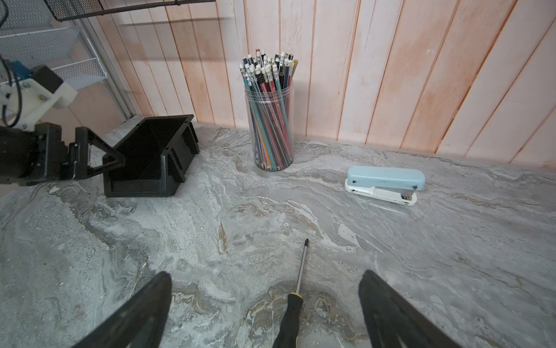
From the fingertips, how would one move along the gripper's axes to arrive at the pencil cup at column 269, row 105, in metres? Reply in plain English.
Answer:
0.011 m to the right, 0.033 m up and 0.262 m forward.
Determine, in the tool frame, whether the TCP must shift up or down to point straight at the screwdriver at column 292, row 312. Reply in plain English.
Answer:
For pointing at the screwdriver at column 292, row 312, the required vertical shift in the gripper's frame is down.
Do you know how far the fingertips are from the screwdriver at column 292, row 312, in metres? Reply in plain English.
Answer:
The screwdriver at column 292, row 312 is 0.148 m away.
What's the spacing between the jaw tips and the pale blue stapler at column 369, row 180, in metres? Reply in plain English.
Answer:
Around 0.272 m, I'd say.
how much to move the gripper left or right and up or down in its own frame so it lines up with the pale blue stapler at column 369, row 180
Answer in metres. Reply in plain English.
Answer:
Move the gripper 0.169 m to the right and 0.064 m down.
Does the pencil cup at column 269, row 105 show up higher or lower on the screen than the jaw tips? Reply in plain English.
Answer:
In the picture, the pencil cup at column 269, row 105 appears higher than the jaw tips.
